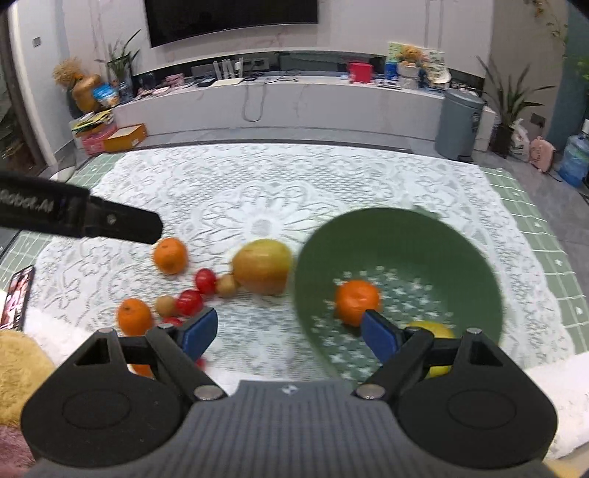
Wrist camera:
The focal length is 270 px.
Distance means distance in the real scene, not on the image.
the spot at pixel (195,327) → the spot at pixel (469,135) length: 1.675 meters
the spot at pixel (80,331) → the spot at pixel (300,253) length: 0.305 meters
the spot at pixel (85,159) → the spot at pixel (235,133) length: 1.350 meters
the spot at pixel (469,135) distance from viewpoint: 1.224 meters
